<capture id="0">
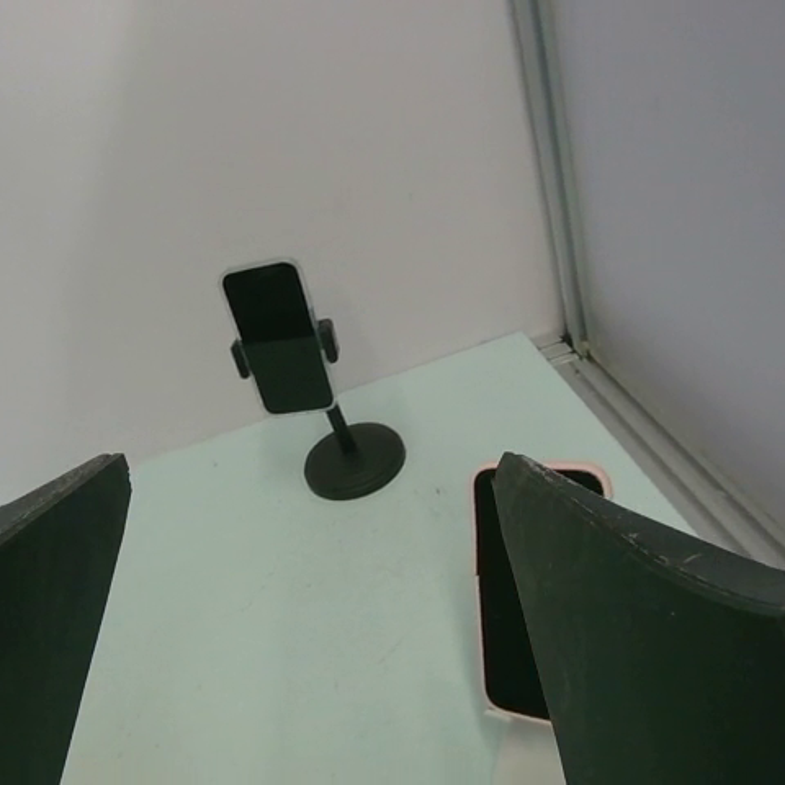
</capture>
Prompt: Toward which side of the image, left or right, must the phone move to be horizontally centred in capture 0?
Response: right

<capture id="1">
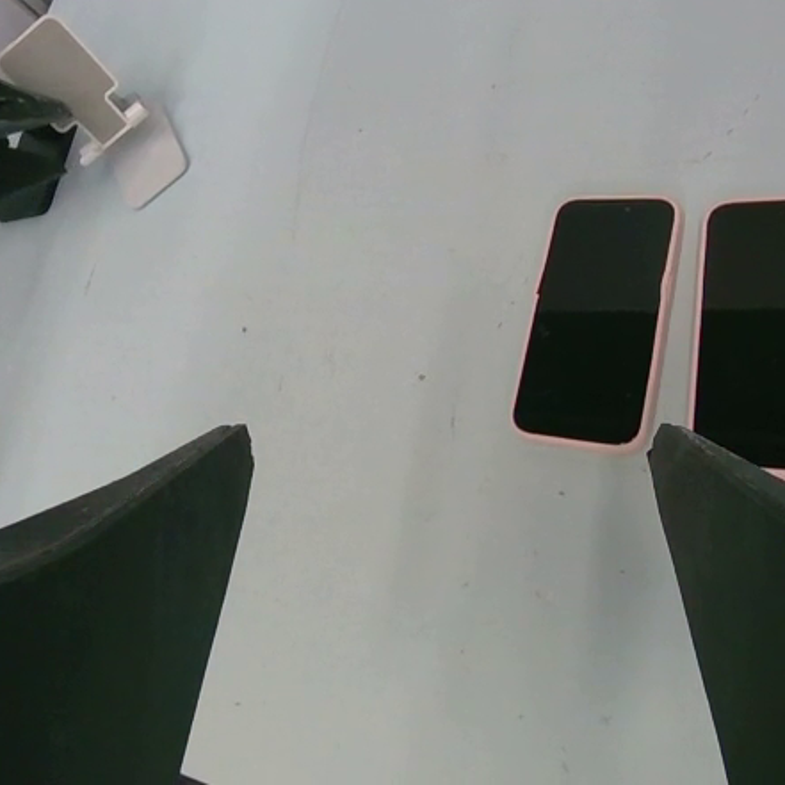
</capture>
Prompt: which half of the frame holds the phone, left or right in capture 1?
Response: right

